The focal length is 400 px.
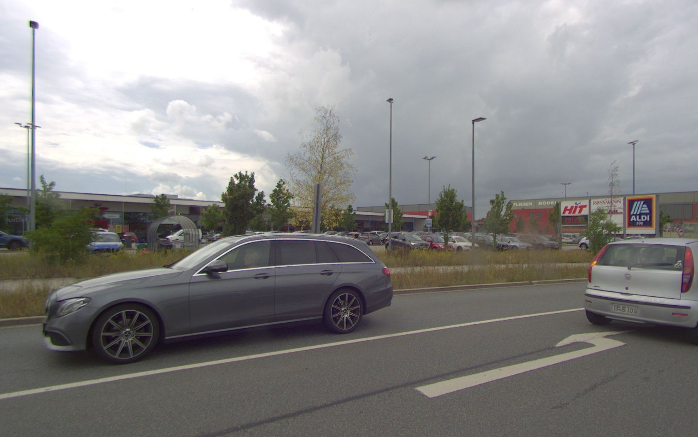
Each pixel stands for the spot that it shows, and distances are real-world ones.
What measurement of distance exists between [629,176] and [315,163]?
3654 centimetres

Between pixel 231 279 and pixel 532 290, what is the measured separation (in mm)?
8893

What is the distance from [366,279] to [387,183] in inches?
854

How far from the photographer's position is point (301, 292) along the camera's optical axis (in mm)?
5638

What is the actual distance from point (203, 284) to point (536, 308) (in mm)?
6594

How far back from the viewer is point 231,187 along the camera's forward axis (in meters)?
21.3

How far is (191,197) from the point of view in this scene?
6372 centimetres

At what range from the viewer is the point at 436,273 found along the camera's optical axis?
12827 millimetres

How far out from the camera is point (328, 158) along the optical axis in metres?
18.5

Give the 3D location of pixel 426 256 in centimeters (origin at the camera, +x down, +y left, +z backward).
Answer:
(184, -393, -2037)

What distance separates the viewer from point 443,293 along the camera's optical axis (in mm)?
10346

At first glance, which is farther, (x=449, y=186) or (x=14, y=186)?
(x=14, y=186)

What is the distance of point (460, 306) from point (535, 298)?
2.47m

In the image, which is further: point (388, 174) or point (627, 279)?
point (388, 174)

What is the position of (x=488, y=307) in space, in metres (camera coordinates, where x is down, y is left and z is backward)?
(1.76, -2.87, -8.20)

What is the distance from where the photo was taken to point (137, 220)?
61649 millimetres

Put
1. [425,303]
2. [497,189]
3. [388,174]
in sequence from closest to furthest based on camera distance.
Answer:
[425,303] < [388,174] < [497,189]

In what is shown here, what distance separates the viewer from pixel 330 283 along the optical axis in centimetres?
578

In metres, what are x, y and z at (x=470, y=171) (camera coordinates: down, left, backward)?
(-2.32, -6.27, -20.64)

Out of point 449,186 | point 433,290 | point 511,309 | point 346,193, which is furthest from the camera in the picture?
point 449,186

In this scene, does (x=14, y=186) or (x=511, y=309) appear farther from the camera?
(x=14, y=186)

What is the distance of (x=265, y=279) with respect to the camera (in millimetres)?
5367

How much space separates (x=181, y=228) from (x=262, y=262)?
4429 centimetres
